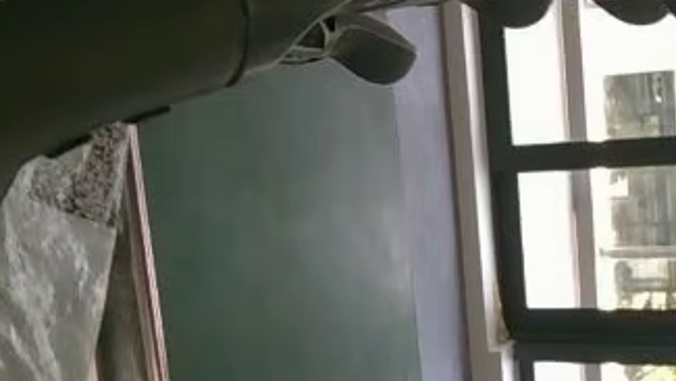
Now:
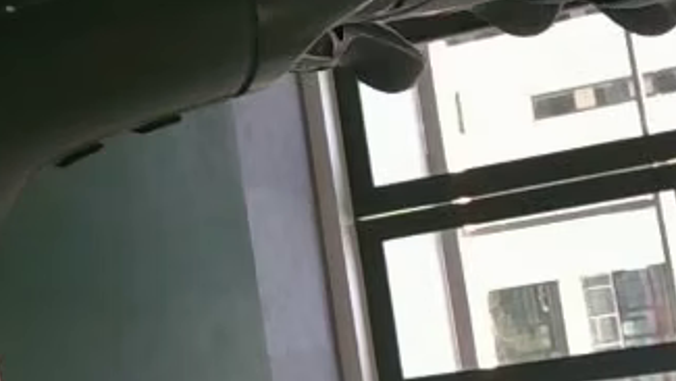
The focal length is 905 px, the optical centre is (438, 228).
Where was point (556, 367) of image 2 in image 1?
[663, 147]
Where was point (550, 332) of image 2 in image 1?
[660, 123]
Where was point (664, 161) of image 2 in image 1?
out of view
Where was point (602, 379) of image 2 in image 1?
out of view
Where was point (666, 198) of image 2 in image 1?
out of view
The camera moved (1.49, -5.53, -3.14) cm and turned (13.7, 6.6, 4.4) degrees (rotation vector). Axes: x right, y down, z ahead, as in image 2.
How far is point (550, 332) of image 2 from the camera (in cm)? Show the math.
Same point in image 1: (660, 123)
Lens distortion: small
Corrected for the turn = (660, 123) rotated by (-13.7, -6.6, -4.4) degrees = (551, 328)
Parallax in y = 328 - 332 = -4 px, too small to triangulate
Depth ≈ 311.1 cm
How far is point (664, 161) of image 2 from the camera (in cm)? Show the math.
Same point in image 1: out of view, so can't triangulate
Depth ≈ 295.6 cm
